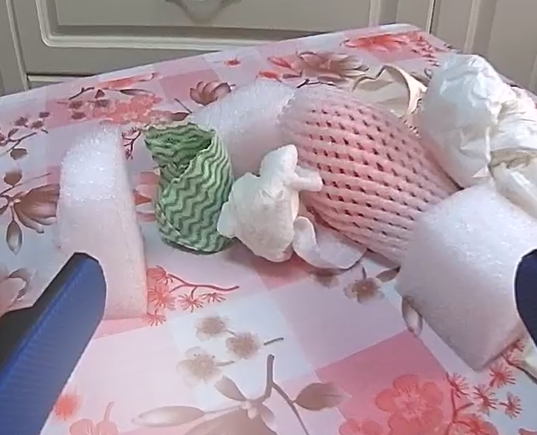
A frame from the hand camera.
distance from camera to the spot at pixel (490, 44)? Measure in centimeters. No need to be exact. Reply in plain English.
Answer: 72 centimeters or so.
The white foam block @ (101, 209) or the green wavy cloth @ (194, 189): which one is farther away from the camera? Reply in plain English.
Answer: The green wavy cloth, it's more distant.
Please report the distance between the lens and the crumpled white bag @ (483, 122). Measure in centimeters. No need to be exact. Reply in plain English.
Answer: Maybe 23 centimeters.
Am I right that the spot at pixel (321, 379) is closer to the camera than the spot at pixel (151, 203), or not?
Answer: Yes.
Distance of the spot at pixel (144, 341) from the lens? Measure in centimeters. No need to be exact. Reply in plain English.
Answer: Close to 25 centimeters.
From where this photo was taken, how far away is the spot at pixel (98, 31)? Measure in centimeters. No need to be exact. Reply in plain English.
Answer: Around 78 centimeters.
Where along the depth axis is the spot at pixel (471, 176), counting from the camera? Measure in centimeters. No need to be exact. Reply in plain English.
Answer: The spot at pixel (471, 176) sits about 25 centimeters away.
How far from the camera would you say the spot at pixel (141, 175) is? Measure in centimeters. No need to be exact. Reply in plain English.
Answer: Looks like 35 centimeters.
